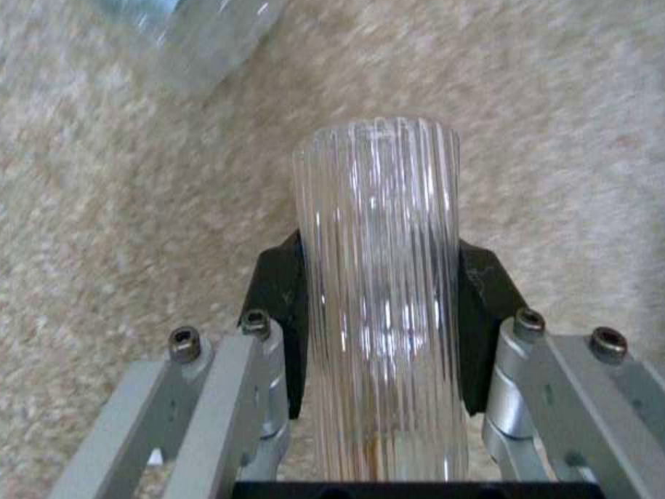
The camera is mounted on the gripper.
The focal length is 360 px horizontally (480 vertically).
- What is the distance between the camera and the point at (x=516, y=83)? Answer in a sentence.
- I'd estimate 216 millimeters.
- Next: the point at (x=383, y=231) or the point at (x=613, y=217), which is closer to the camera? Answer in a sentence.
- The point at (x=383, y=231) is nearer.
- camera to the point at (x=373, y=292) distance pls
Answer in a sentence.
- It's about 102 millimeters away.
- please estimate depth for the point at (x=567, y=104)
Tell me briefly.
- Roughly 222 millimeters.
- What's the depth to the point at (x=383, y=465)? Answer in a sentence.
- I'd say 102 millimeters.
